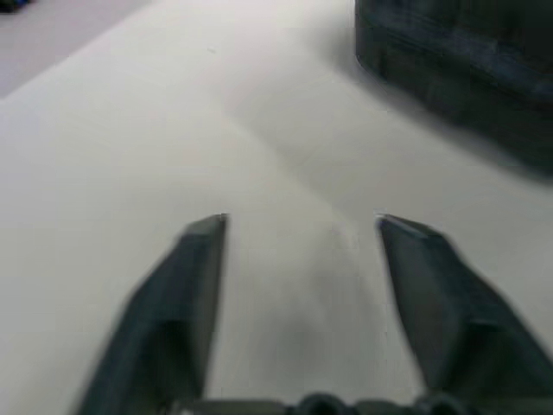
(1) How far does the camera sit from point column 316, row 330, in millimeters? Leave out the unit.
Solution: 103
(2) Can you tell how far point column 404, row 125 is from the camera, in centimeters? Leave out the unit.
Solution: 15
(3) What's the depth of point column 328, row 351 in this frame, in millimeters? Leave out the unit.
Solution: 98
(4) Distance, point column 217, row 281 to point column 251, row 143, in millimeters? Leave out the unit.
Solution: 77
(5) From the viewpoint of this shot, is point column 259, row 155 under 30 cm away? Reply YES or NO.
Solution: YES
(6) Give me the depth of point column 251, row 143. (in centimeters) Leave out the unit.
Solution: 15
